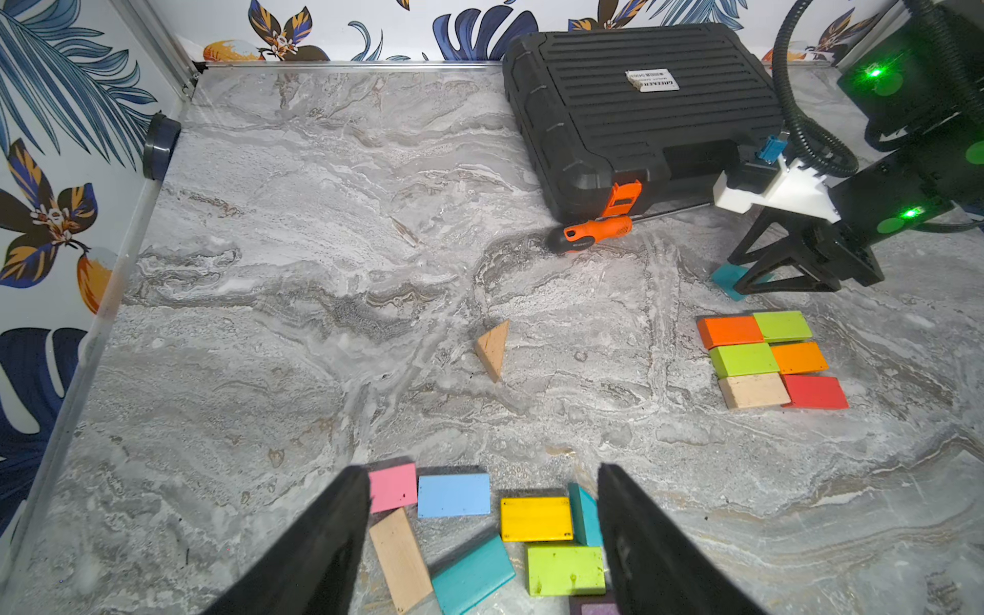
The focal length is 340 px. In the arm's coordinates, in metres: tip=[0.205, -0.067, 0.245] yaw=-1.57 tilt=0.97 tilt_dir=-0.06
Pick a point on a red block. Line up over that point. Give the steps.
Red block: at (815, 391)
Going straight down, the gripper lands at: (460, 488)
Offset right in the image ≈ 0.360 m
Offset up in the image ≈ 0.080 m
Image right, in the arm's axes = (cos(yaw), sin(yaw)) = (cos(-1.57), sin(-1.57)) = (0.001, -1.000)
Image up, in the arm's axes = (-sin(yaw), cos(yaw)) = (1.000, 0.001)
Move = offset right × image right + offset up × image up = 0.360 × (0.001, -1.000) + 0.080 × (1.000, 0.001) = (0.080, -0.360) m
Target = tip + move = (0.205, -0.067) + (0.080, -0.360) = (0.285, -0.427) m
Distance to move = √(0.080² + (-0.360)²) = 0.369 m
Lined up before the move (within 0.02 m)? 0.369 ≥ 0.02, so no
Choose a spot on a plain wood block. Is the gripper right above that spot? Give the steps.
Plain wood block: at (405, 569)
Going straight down, the gripper lands at: (460, 488)
Offset right in the image ≈ -0.041 m
Offset up in the image ≈ -0.052 m
Image right, in the arm's axes = (cos(yaw), sin(yaw)) = (cos(-1.57), sin(-1.57)) = (0.001, -1.000)
Image up, in the arm's axes = (-sin(yaw), cos(yaw)) = (1.000, 0.001)
Move = offset right × image right + offset up × image up = -0.041 × (0.001, -1.000) + (-0.052) × (1.000, 0.001) = (-0.052, 0.041) m
Target = tip + move = (0.205, -0.067) + (-0.052, 0.041) = (0.153, -0.026) m
Distance to move = √((-0.052)² + 0.041²) = 0.066 m
Lined up (within 0.02 m)? 0.066 ≥ 0.02, so no
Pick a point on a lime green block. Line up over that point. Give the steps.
Lime green block: at (746, 360)
Going straight down, the gripper lands at: (460, 488)
Offset right in the image ≈ 0.297 m
Offset up in the image ≈ 0.111 m
Image right, in the arm's axes = (cos(yaw), sin(yaw)) = (cos(-1.57), sin(-1.57)) = (0.001, -1.000)
Image up, in the arm's axes = (-sin(yaw), cos(yaw)) = (1.000, 0.001)
Move = offset right × image right + offset up × image up = 0.297 × (0.001, -1.000) + 0.111 × (1.000, 0.001) = (0.111, -0.297) m
Target = tip + move = (0.205, -0.067) + (0.111, -0.297) = (0.316, -0.364) m
Distance to move = √(0.111² + (-0.297)²) = 0.317 m
Lined up before the move (within 0.02 m)? 0.317 ≥ 0.02, so no
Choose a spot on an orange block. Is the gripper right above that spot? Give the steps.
Orange block: at (733, 329)
Going straight down, the gripper lands at: (460, 488)
Offset right in the image ≈ 0.293 m
Offset up in the image ≈ 0.142 m
Image right, in the arm's axes = (cos(yaw), sin(yaw)) = (cos(-1.57), sin(-1.57)) = (0.001, -1.000)
Image up, in the arm's axes = (-sin(yaw), cos(yaw)) = (1.000, 0.001)
Move = offset right × image right + offset up × image up = 0.293 × (0.001, -1.000) + 0.142 × (1.000, 0.001) = (0.142, -0.293) m
Target = tip + move = (0.205, -0.067) + (0.142, -0.293) = (0.347, -0.360) m
Distance to move = √(0.142² + (-0.293)²) = 0.326 m
Lined up (within 0.02 m)? 0.326 ≥ 0.02, so no
